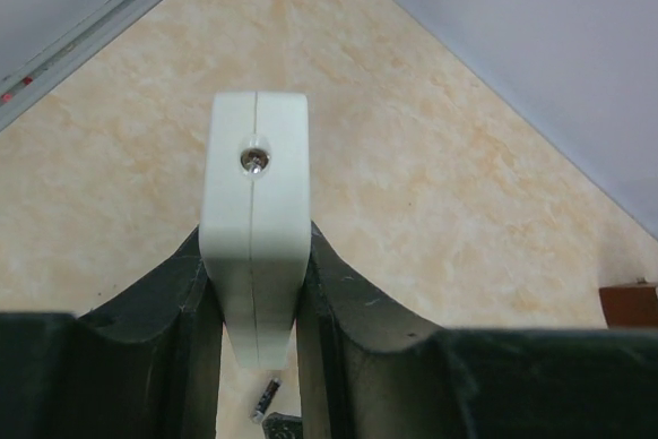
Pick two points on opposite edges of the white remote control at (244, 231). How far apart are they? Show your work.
Real span ~ 2.1 cm
Endpoints: (199, 231), (310, 231)
Span in pixels = 310 - 199 = 111 px
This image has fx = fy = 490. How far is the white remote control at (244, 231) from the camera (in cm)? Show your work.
Distance = focal length * real span / span in pixels = 490 * 2.1 / 111 = 9.3 cm
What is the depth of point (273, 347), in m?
0.141
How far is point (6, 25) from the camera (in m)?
0.423
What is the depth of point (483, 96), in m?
0.695
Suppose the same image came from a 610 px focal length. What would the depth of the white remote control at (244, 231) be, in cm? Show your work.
Distance = focal length * real span / span in pixels = 610 * 2.1 / 111 = 11.5 cm
